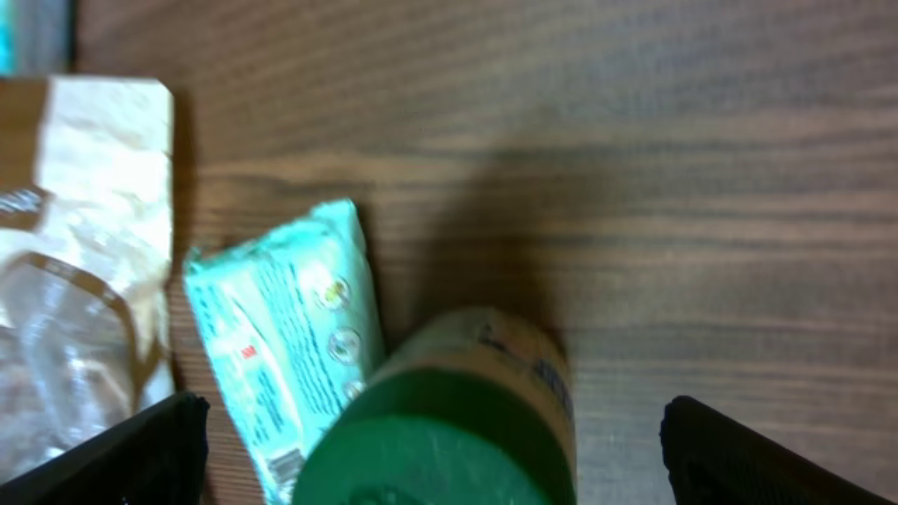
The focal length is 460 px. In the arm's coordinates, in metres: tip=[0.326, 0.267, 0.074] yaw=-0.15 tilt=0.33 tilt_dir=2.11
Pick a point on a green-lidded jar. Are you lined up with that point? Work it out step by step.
Green-lidded jar: at (453, 434)
Spot straight below the gripper: (444, 417)
Offset right in the image ~ 0.003 m
Offset up in the image ~ -0.001 m
Image right, in the arm's axes = (cos(yaw), sin(yaw)) = (cos(-0.15), sin(-0.15)) = (0.989, -0.149)
Image up, in the arm's axes = (-sin(yaw), cos(yaw)) = (0.149, 0.989)
Move = offset right * image right + offset up * image up = 0.003 * (0.989, -0.149) + (-0.001) * (0.149, 0.989) = (0.003, -0.001) m
New position = tip + move = (0.326, 0.267) + (0.003, -0.001) = (0.329, 0.266) m
Distance to move = sqrt(0.003**2 + (-0.001)**2) = 0.003 m
Lined up (within 0.02 m)? 0.003 < 0.02, so yes
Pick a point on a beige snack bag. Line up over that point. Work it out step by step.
Beige snack bag: at (86, 125)
Spot straight below the gripper: (444, 417)
Offset right in the image ~ -0.150 m
Offset up in the image ~ 0.067 m
Image right, in the arm's axes = (cos(yaw), sin(yaw)) = (cos(-0.15), sin(-0.15)) = (0.989, -0.149)
Image up, in the arm's axes = (-sin(yaw), cos(yaw)) = (0.149, 0.989)
Move = offset right * image right + offset up * image up = -0.150 * (0.989, -0.149) + 0.067 * (0.149, 0.989) = (-0.138, 0.089) m
New position = tip + move = (0.326, 0.267) + (-0.138, 0.089) = (0.188, 0.356) m
Distance to move = sqrt((-0.138)**2 + 0.089**2) = 0.164 m
Lined up before the move (within 0.02 m)? 0.164 >= 0.02, so no
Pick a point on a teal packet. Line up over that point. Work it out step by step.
Teal packet: at (282, 289)
Spot straight below the gripper: (444, 417)
Offset right in the image ~ -0.070 m
Offset up in the image ~ 0.010 m
Image right, in the arm's axes = (cos(yaw), sin(yaw)) = (cos(-0.15), sin(-0.15)) = (0.989, -0.149)
Image up, in the arm's axes = (-sin(yaw), cos(yaw)) = (0.149, 0.989)
Move = offset right * image right + offset up * image up = -0.070 * (0.989, -0.149) + 0.010 * (0.149, 0.989) = (-0.068, 0.020) m
New position = tip + move = (0.326, 0.267) + (-0.068, 0.020) = (0.258, 0.287) m
Distance to move = sqrt((-0.068)**2 + 0.020**2) = 0.071 m
Lined up before the move (within 0.02 m)? 0.071 >= 0.02, so no
